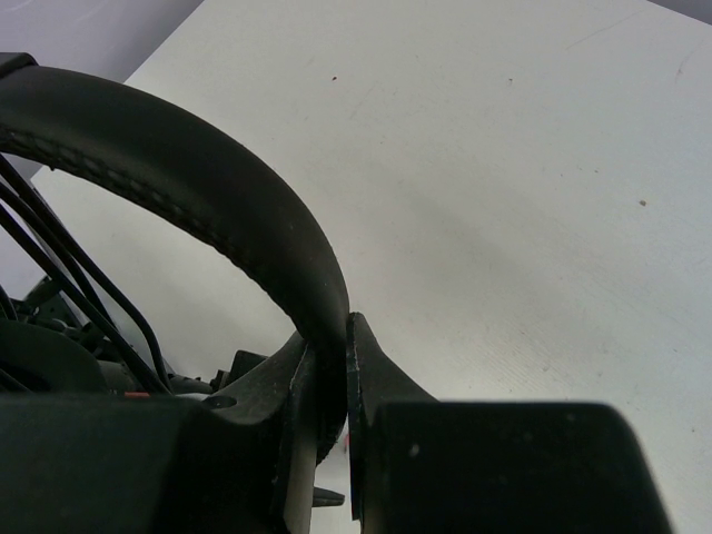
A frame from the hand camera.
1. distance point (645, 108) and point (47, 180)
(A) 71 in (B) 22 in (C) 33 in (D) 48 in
(C) 33 in
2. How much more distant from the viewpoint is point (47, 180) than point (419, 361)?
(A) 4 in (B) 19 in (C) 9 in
(C) 9 in
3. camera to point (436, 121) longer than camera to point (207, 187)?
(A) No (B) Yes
(B) Yes
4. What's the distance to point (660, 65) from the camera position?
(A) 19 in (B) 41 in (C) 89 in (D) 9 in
(A) 19 in
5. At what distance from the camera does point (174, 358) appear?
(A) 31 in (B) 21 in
(B) 21 in
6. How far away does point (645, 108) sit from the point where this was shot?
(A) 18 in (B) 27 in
(A) 18 in
